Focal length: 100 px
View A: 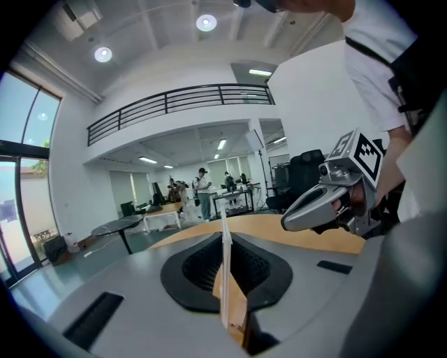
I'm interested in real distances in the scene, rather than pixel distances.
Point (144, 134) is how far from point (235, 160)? 4.76 metres
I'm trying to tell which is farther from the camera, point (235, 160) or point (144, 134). point (235, 160)
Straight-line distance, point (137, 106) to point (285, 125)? 3.98 metres
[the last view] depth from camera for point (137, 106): 2.02 metres
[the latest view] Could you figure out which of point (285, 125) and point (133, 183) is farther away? point (133, 183)
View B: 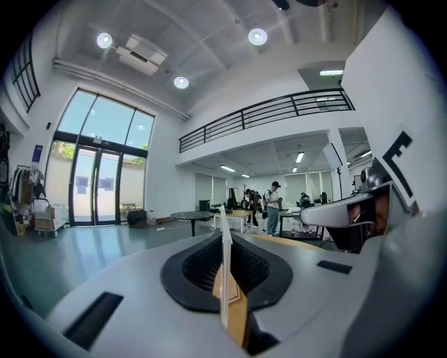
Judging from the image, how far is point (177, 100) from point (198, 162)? 3.08 metres
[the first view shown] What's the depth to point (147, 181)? 5.68 metres
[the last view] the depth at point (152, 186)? 3.36 metres
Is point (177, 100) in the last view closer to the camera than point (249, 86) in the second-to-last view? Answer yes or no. no
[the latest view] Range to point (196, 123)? 3.86 metres
